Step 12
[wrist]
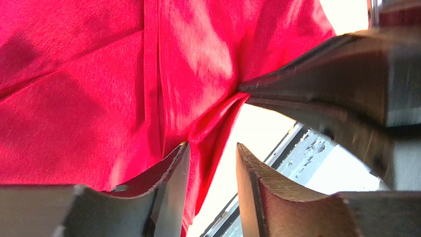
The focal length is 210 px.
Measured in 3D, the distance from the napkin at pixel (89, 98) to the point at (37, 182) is 6 cm.
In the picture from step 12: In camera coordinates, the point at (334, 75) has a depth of 9 cm.
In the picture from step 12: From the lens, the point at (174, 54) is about 14 cm away.
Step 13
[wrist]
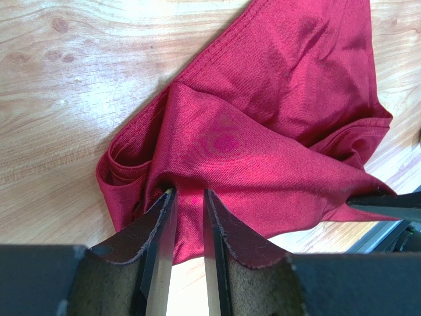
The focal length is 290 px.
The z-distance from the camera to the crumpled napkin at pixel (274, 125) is 19 cm.
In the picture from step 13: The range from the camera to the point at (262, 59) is 16 cm.
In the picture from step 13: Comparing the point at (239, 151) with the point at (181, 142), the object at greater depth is the point at (239, 151).
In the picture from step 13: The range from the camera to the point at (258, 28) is 16 cm.
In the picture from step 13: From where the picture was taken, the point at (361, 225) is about 38 cm away.
